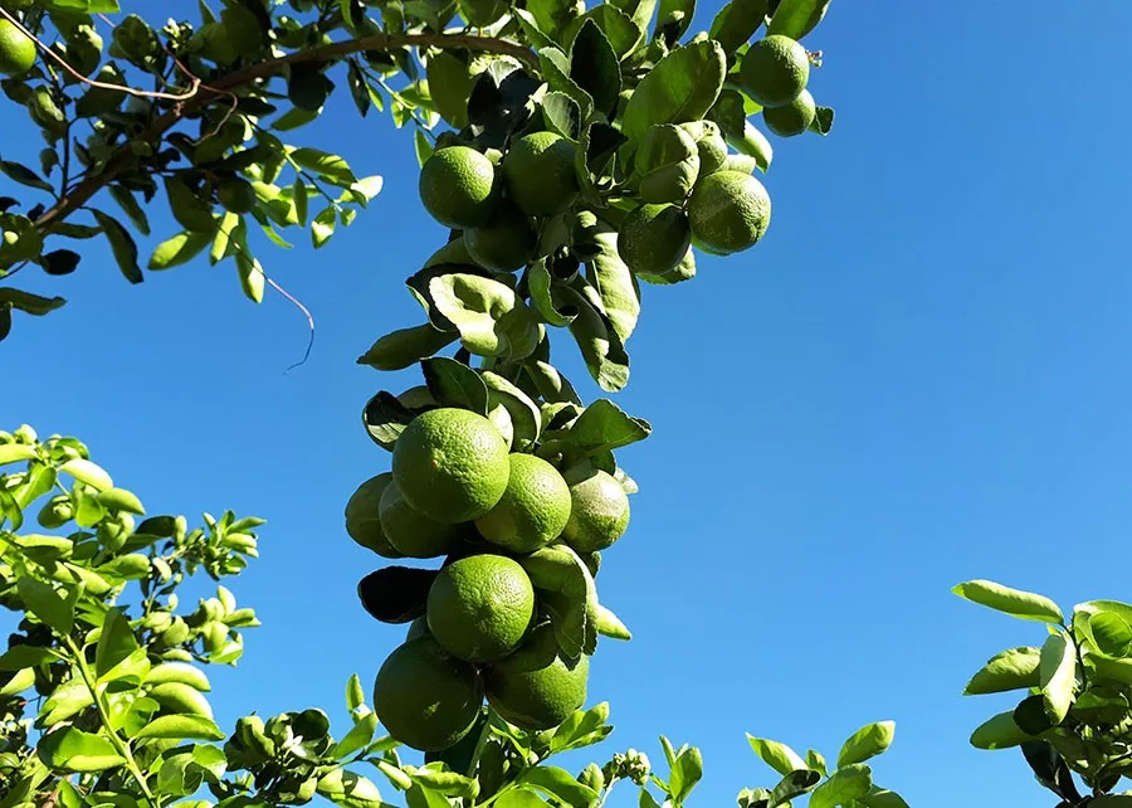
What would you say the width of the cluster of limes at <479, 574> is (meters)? It measures about 0.153 meters.
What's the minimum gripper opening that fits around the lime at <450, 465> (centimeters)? I'd estimate 5.3 centimeters.
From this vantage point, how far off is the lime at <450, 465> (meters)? 0.576 meters.
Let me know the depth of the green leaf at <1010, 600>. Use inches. It's roughly 30.6 inches from the lens.
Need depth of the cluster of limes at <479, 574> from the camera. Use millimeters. 598 millimeters from the camera.
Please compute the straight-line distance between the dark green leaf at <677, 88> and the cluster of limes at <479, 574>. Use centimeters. About 27.9 centimeters apart.
